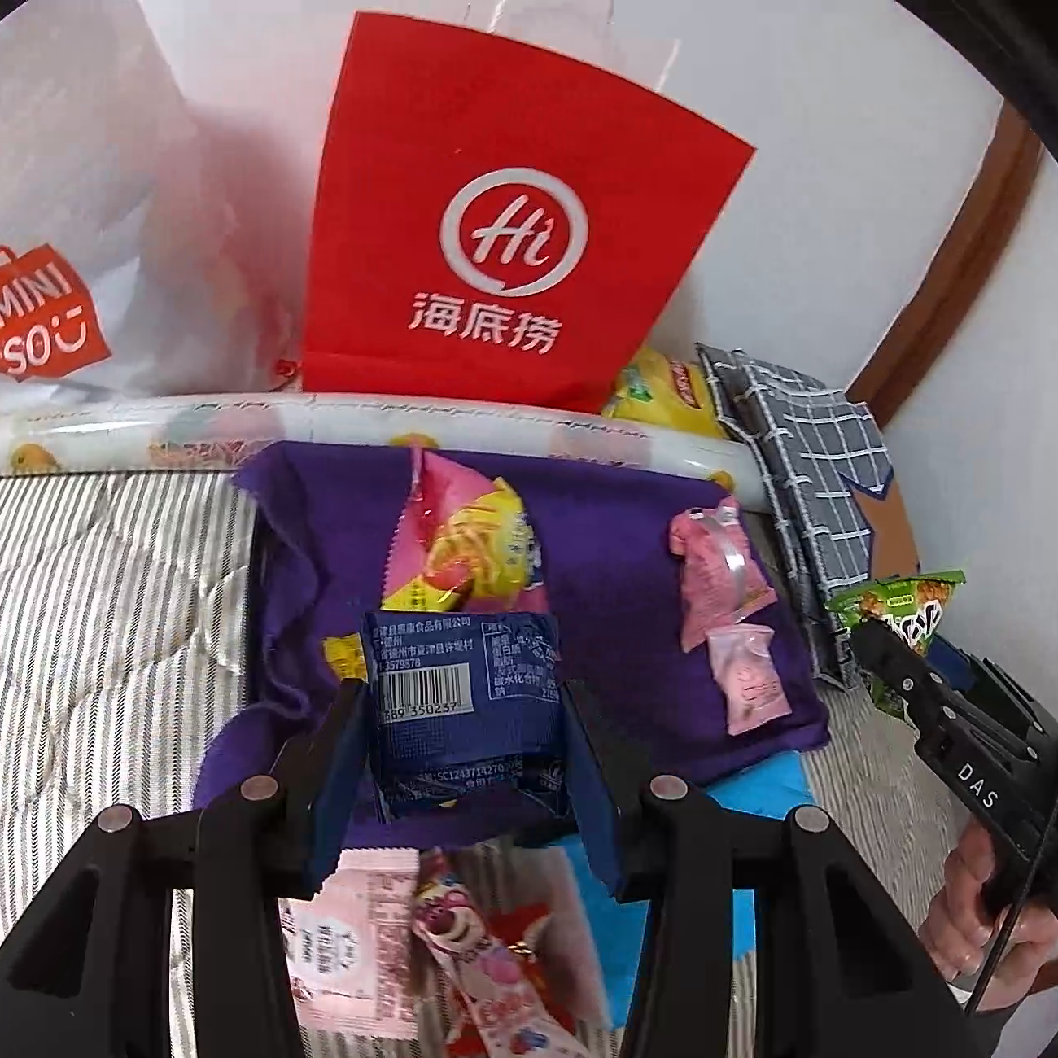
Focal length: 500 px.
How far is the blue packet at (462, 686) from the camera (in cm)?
11.7
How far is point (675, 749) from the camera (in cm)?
25.5
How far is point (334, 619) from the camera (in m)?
0.248
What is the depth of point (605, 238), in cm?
24.0
